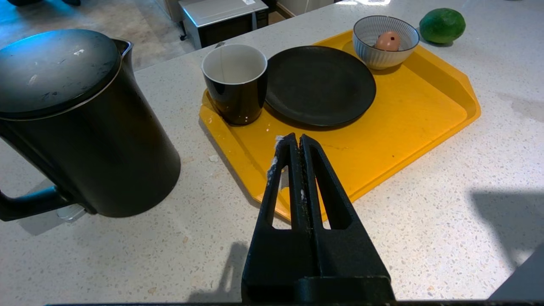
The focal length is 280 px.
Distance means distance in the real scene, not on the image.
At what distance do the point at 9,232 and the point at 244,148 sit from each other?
1.051ft

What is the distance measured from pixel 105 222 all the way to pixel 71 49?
21.5 centimetres

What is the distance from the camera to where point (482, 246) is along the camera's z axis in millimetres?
346

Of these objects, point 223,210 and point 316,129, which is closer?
point 223,210

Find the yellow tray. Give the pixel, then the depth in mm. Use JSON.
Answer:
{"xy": [403, 119], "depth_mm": 466}

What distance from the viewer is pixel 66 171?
27.6 centimetres

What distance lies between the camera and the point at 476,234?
0.355 metres

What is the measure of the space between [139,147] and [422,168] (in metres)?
0.389

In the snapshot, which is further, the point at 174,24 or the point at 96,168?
the point at 174,24

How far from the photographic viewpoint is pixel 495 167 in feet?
1.361

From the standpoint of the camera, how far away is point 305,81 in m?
0.500

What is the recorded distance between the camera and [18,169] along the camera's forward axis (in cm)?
40.3

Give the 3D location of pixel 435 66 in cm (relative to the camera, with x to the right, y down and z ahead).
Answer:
(30.0, -16.5, 50.6)

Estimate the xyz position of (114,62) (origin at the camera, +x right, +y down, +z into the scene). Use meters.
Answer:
(-0.147, -0.087, 0.253)

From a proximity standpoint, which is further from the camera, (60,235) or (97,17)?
(97,17)

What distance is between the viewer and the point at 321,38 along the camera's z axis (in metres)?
0.592

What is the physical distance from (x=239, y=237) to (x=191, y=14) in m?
1.773

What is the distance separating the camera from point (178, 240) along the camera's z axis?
34.7cm
